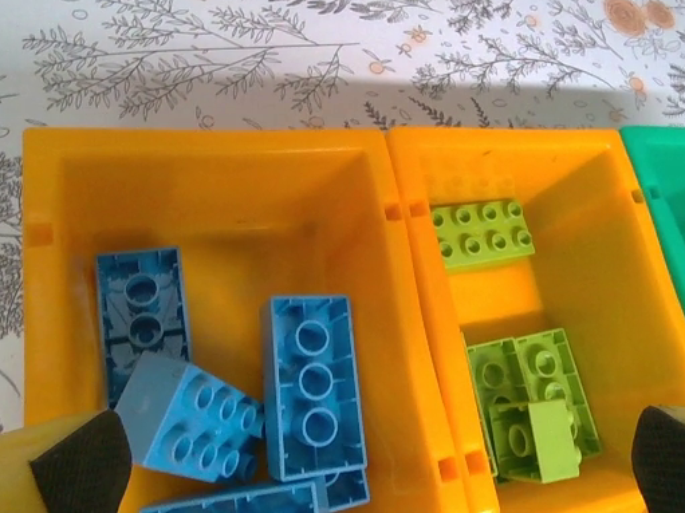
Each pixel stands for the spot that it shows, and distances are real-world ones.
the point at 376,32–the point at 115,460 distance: 11.2 inches
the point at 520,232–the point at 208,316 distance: 6.3 inches
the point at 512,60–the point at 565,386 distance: 8.4 inches
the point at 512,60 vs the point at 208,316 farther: the point at 512,60
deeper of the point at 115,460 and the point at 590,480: the point at 590,480
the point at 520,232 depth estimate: 10.4 inches
